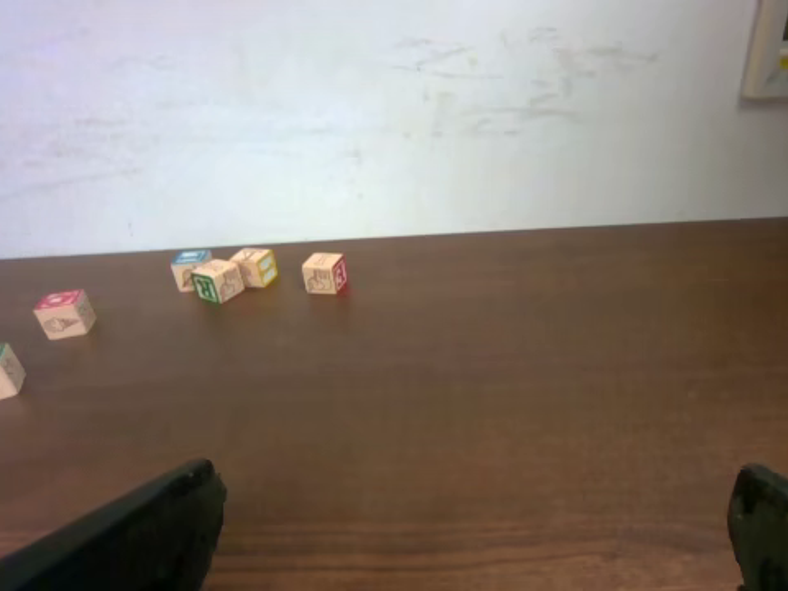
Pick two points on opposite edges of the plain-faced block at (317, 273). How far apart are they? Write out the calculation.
Real span ~ 4.0 cm
Opposite edges: (302, 273), (345, 273)
Span in pixels = 345 - 302 = 43 px
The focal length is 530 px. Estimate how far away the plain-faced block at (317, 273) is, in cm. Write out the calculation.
Distance from the camera = focal length * real span / span in pixels = 530 * 4.0 / 43 = 49.3 cm
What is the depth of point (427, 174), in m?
0.60
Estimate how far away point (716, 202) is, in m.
0.64
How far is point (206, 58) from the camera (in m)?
0.52
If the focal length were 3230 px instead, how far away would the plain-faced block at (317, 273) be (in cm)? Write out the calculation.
Distance from the camera = focal length * real span / span in pixels = 3230 * 4.0 / 43 = 300.5 cm
